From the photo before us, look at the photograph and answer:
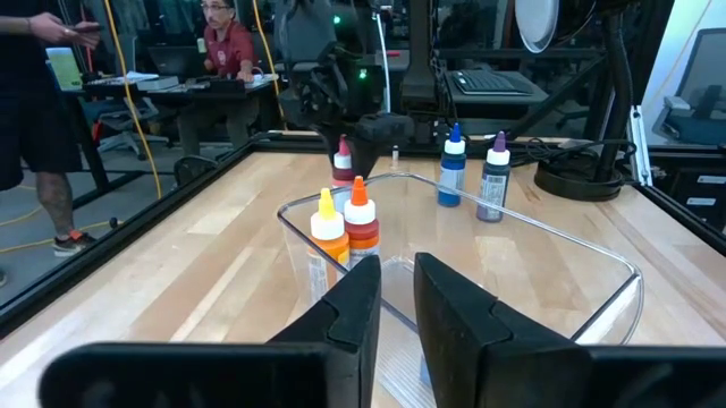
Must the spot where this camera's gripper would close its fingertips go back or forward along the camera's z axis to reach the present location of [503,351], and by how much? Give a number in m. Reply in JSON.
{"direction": "back", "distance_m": 0.055}

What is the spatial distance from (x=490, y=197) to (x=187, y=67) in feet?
7.725

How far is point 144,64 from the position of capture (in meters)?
2.417

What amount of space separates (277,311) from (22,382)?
0.192 m

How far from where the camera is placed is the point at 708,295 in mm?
358

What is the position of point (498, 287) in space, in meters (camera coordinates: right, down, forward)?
(0.136, 0.082, 0.376)

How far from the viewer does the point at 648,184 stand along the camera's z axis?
57.3cm

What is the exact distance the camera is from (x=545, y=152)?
0.694 m

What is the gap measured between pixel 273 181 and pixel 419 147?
11.56 inches

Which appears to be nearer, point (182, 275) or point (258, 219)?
point (182, 275)

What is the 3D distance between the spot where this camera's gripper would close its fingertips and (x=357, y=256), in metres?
0.225

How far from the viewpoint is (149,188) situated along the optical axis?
2593 millimetres

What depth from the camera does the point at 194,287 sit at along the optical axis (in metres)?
0.377

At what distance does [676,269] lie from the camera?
1.303ft

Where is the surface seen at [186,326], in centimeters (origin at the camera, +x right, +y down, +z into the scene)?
(-16.0, 10.7, 32.5)

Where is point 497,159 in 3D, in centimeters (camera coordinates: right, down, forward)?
(16.7, -6.2, 46.5)

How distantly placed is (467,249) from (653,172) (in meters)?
0.401

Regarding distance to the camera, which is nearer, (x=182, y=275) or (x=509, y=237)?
(x=182, y=275)

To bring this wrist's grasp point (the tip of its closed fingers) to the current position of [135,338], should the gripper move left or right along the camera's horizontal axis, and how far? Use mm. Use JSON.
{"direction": "left", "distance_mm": 209}

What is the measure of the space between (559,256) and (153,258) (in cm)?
47.1

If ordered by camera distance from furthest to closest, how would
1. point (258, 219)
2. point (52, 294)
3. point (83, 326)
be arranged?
point (258, 219), point (52, 294), point (83, 326)

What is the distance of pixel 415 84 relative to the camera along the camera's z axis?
632mm

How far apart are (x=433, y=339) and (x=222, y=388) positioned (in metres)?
0.057

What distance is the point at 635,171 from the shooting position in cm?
58.4

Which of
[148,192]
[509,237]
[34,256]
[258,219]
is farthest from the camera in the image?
[148,192]

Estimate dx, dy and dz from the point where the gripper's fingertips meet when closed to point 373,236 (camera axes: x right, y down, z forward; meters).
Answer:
(-0.003, 0.007, 0.221)

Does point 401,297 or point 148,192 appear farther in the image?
point 148,192
